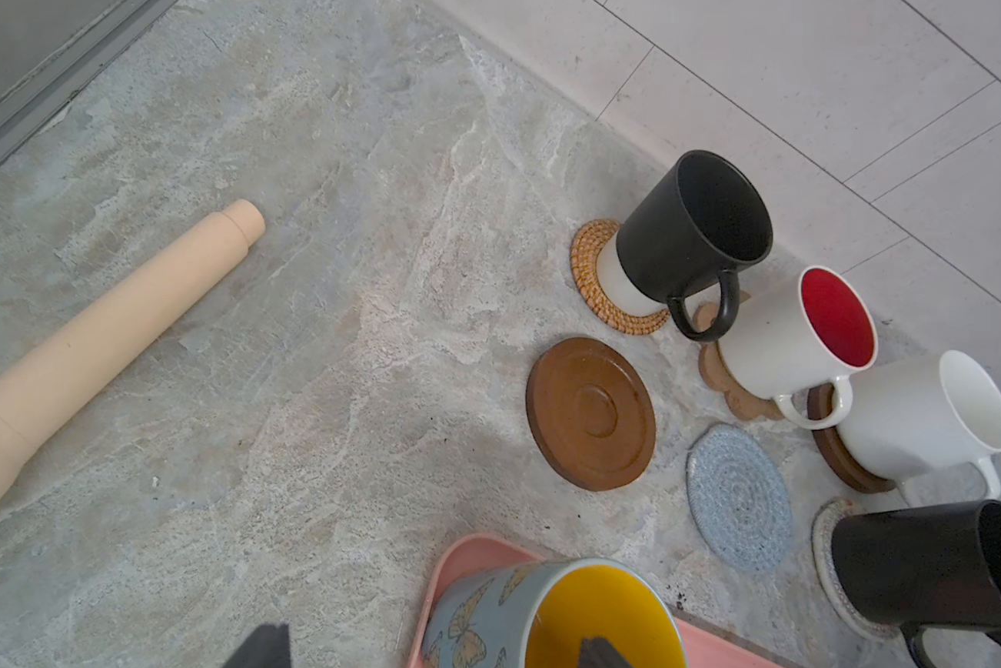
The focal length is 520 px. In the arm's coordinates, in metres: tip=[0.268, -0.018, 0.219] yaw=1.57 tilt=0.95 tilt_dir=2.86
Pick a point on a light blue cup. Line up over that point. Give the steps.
Light blue cup: at (485, 615)
Going straight down, the gripper lands at: (281, 626)
Offset right in the image ≈ 0.082 m
Offset up in the image ≈ 0.005 m
Image right, in the arm's axes = (cos(yaw), sin(yaw)) = (cos(1.57), sin(1.57)) = (0.001, 1.000)
Image up, in the arm's axes = (-sin(yaw), cos(yaw)) = (-1.000, 0.001)
Move = offset right · image right + offset up · image up = 0.082 · (0.001, 1.000) + 0.005 · (-1.000, 0.001) = (-0.005, 0.082) m
Target = tip + move = (0.268, -0.018) + (-0.005, 0.082) = (0.263, 0.064) m
Distance to move = √((-0.005)² + 0.082²) = 0.082 m
Already lined up (within 0.02 m)? 0.082 ≥ 0.02, so no
